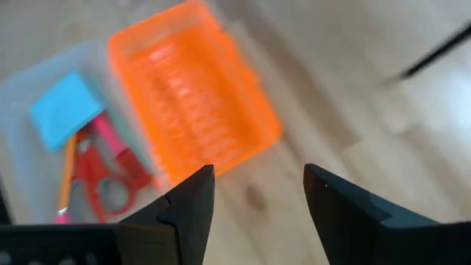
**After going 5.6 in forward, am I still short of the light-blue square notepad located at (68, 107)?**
yes

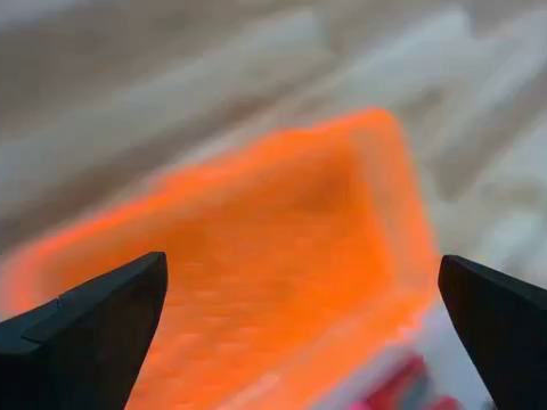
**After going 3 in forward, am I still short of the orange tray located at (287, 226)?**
yes

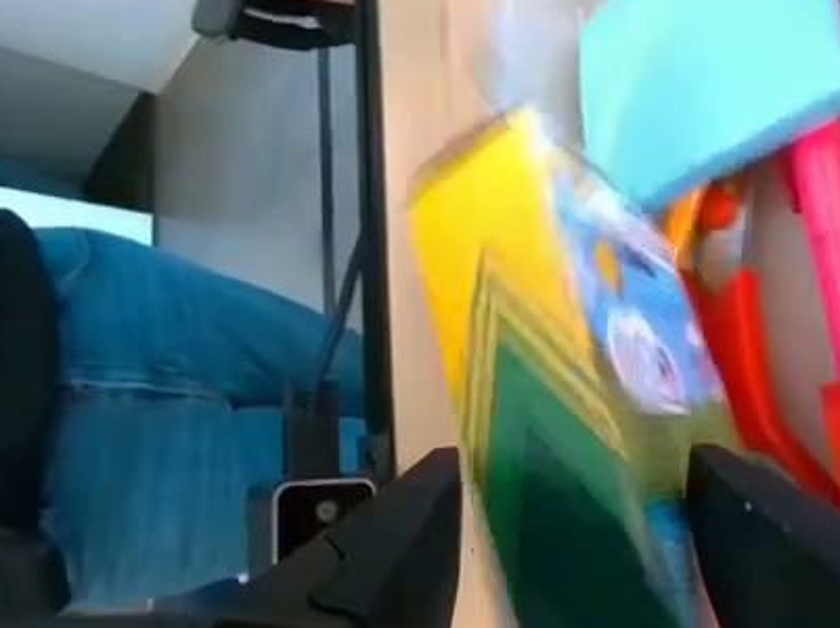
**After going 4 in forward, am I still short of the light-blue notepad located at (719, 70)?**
no

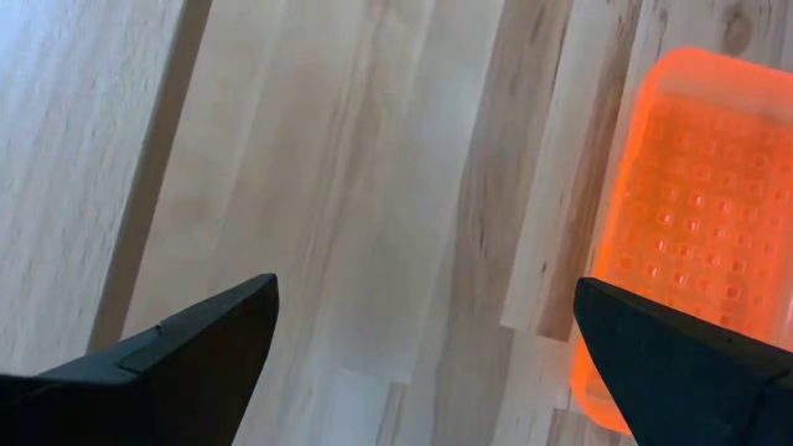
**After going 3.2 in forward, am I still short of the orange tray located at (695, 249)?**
yes

